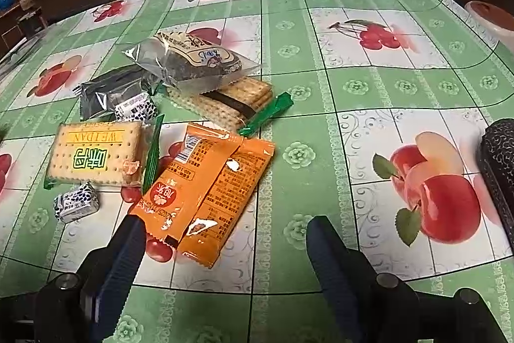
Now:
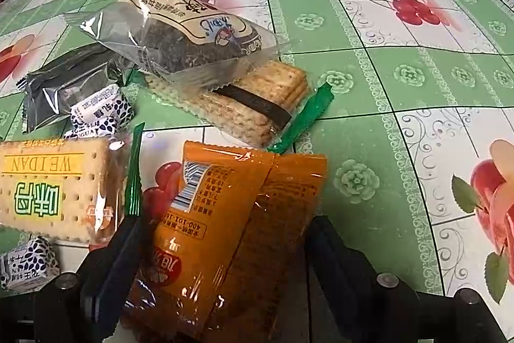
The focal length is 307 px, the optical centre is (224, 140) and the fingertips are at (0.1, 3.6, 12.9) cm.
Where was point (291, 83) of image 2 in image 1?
[259, 92]
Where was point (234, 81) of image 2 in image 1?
[219, 89]
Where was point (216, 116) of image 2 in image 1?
[210, 113]
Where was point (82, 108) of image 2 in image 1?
[123, 106]
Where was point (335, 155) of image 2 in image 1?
[287, 139]
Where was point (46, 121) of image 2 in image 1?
[97, 114]
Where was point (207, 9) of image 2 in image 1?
[204, 44]
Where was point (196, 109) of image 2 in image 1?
[198, 109]
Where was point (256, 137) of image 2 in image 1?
[233, 125]
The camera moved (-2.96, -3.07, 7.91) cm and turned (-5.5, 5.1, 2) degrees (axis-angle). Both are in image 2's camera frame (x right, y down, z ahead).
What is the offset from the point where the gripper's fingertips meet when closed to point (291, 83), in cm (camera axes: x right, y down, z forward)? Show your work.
In image 1: (259, 92)
Lens distortion: small
With the camera's turn undone = (259, 92) rotated by (5.5, -5.1, -2) degrees = (230, 61)
Parallax in x = 230 - 291 = -61 px
Pixels from centre = 230 - 224 = 6 px
Depth = (focal length · move right - pixels from centre · move ahead) / parallax = (307 · (-2.96) - 6 · 7.91) / (-61) = (-908.72 - 47.46) / (-61) = -956.18 / (-61) = 15.7 cm
Right of the camera = (x - centre x) · depth / focal length = (291 - 224) · 15.7 / 307 = 3.4 cm
Down from the camera = (y - centre y) · depth / focal length = (83 - 140) · 15.7 / 307 = -2.9 cm
Offset = (right, down, depth) - fingertips = (3.4, -2.9, 15.7) - (0.1, 3.6, 12.9) = (3.3, -6.5, 2.8) cm
Would closing now pinch that exact spot? no
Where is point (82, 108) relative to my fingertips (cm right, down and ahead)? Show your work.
In image 1: (123, 106)
Lens distortion: large, but it has little effect on this depth
With the camera's turn undone = (123, 106) rotated by (5.5, -5.1, -2) degrees = (88, 78)
Parallax in y = 78 - 108 = -30 px
Pixels from centre = 78 - 140 = -62 px
Depth = (focal length · move down - pixels from centre · move ahead) / parallax = (307 · (-3.07) - (-62) · 7.91) / (-30) = (-942.49 - (-490.42)) / (-30) = -452.07 / (-30) = 15.1 cm
Right of the camera ≈ -7.6 cm
Down from the camera ≈ -1.7 cm
Offset = (right, down, depth) - fingertips = (-7.6, -1.7, 15.1) - (0.1, 3.6, 12.9) = (-7.7, -5.3, 2.2) cm
Would closing now pinch that exact spot? no
